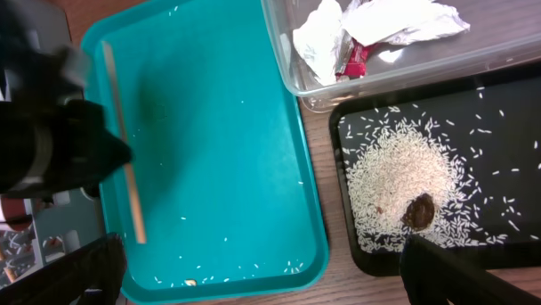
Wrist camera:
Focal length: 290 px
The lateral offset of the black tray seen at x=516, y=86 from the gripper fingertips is 26.6 centimetres to the right.
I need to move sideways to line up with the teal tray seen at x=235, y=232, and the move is 3.6 centimetres to the left.
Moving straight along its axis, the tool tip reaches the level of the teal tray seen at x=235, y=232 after 22.3 centimetres.
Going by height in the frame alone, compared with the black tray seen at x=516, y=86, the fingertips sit lower.
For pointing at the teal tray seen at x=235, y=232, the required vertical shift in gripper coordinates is down.
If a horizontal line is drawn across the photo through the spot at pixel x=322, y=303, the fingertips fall above it.
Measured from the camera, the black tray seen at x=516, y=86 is 30.0 centimetres away.
